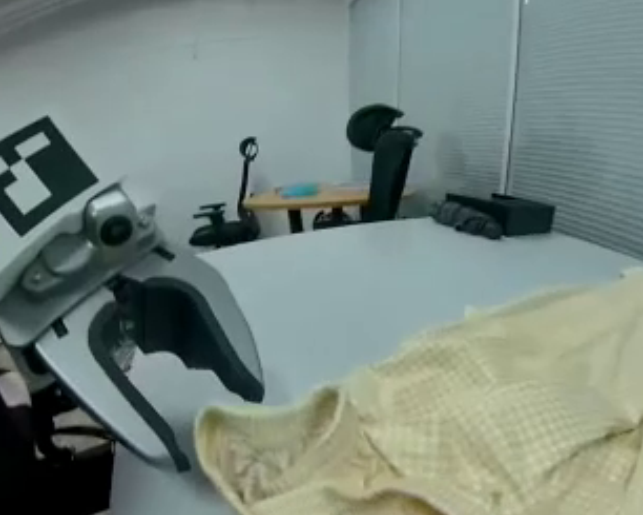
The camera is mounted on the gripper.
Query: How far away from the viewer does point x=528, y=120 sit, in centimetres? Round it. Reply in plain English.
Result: In this image, the depth of point x=528, y=120 is roughly 99 cm.
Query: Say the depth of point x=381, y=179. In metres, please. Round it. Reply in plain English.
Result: Point x=381, y=179 sits 1.08 m from the camera.
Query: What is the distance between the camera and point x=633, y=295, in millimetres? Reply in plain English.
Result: Point x=633, y=295 sits 323 mm from the camera.
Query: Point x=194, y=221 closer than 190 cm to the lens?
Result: no
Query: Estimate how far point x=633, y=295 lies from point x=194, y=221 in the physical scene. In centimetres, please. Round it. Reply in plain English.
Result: A string stretched from point x=194, y=221 to point x=633, y=295 would measure 323 cm.
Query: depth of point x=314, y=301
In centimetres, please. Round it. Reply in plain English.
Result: Point x=314, y=301 appears at a camera distance of 43 cm.
